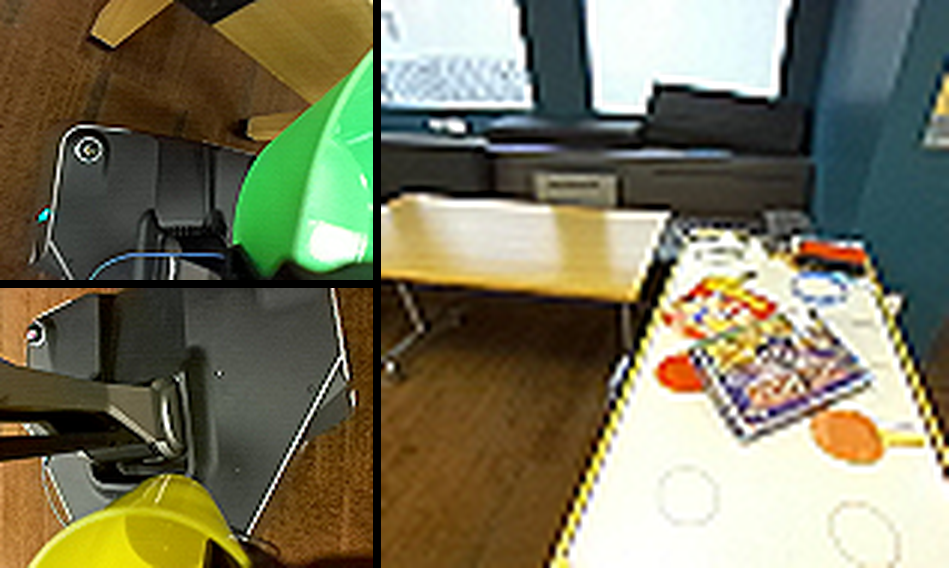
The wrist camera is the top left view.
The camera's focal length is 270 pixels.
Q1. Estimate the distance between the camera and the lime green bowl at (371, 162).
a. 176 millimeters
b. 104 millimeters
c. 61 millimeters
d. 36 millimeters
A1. a

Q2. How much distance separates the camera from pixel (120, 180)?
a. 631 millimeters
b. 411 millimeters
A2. a

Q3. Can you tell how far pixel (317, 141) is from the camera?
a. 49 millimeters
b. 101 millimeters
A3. b

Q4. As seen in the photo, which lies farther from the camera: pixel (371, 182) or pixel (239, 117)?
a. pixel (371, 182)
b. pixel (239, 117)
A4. b

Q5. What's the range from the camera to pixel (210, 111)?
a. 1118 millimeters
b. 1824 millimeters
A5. a

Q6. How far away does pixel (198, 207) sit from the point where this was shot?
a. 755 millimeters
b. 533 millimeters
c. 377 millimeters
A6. a

